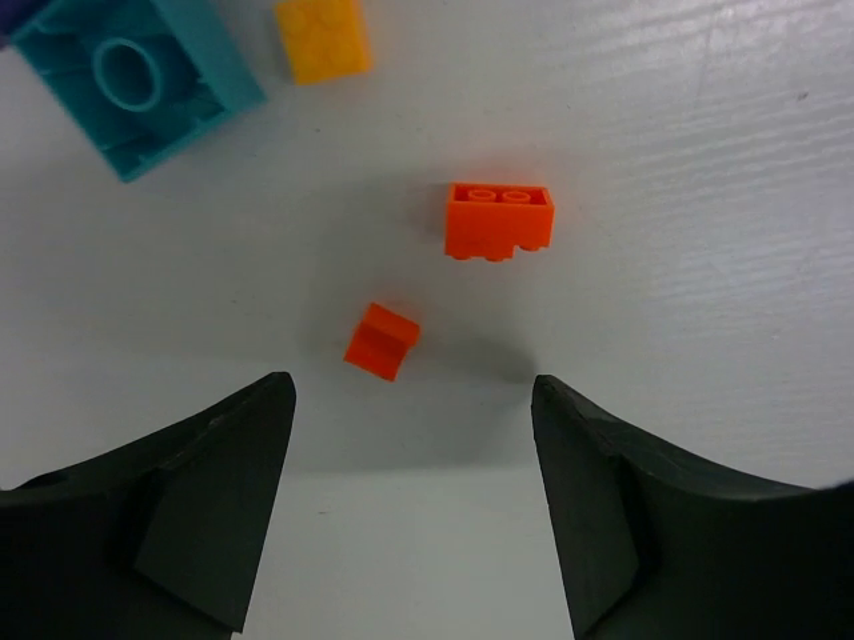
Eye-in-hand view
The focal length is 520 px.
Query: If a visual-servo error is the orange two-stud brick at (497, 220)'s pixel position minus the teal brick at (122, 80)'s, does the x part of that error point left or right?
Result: right
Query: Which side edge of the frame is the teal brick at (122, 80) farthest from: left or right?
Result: right
